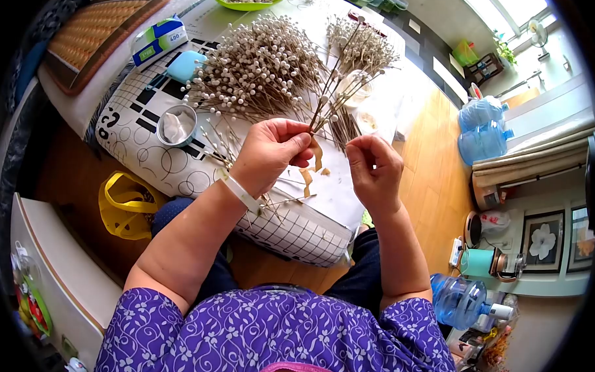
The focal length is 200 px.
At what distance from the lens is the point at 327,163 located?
401 mm

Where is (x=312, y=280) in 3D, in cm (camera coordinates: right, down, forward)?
(6.2, 39.2, 77.3)

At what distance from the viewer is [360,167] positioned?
0.244m

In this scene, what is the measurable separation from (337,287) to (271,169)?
34.5 centimetres

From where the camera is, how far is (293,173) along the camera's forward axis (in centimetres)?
38.1

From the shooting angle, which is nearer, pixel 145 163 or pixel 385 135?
pixel 145 163

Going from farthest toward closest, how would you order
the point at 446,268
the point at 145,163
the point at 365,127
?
the point at 446,268 → the point at 365,127 → the point at 145,163

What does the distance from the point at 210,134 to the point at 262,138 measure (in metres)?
0.178

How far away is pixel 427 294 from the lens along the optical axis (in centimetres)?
26.9

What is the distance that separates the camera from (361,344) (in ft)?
0.562

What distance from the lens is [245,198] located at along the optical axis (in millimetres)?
221

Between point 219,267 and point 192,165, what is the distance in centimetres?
19.0

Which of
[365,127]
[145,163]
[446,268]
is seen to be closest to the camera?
[145,163]

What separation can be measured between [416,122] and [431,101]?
344 millimetres

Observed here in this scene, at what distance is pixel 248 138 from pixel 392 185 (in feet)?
0.617

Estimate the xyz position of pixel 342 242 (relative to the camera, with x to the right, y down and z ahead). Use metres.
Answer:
(0.092, 0.116, 0.394)

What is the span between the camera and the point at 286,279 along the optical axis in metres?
0.753

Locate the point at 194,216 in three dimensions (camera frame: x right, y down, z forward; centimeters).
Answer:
(-12.4, 3.7, 21.7)

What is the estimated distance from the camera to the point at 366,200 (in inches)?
9.86

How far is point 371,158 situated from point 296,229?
19.3cm

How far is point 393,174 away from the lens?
226 mm
